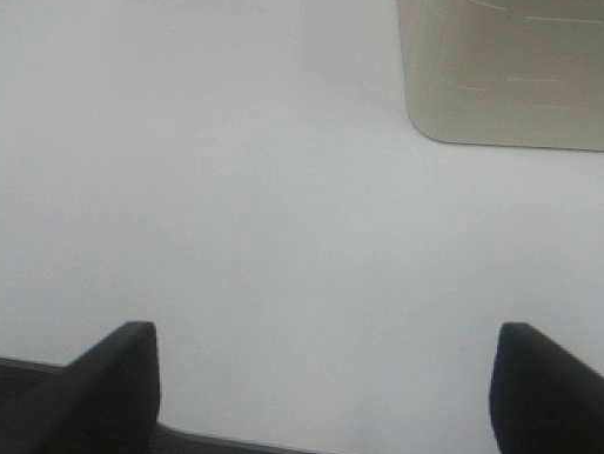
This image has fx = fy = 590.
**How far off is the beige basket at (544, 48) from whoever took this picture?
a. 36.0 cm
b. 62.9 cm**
a

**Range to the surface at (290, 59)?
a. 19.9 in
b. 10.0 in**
a

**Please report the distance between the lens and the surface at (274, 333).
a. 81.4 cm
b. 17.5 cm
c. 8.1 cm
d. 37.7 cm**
d

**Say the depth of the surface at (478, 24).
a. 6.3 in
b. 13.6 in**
b

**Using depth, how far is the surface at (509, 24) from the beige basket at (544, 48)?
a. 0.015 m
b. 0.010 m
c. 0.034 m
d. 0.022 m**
c

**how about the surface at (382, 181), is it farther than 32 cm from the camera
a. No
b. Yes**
b

